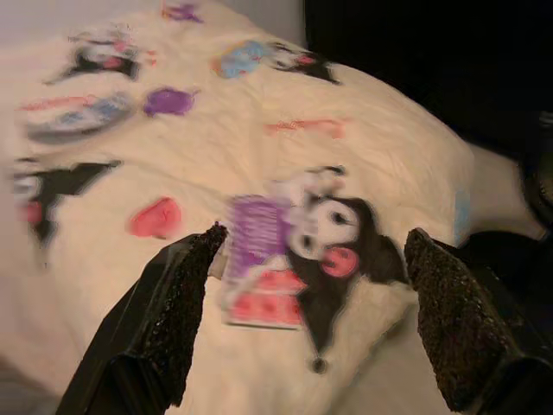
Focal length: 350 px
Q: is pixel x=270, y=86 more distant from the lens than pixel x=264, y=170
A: yes
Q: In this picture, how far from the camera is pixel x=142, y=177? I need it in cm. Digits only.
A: 52.8
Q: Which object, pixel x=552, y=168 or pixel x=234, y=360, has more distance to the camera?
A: pixel x=552, y=168
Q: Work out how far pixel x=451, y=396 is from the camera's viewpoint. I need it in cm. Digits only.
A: 8.0
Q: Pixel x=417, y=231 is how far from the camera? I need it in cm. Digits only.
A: 10.8
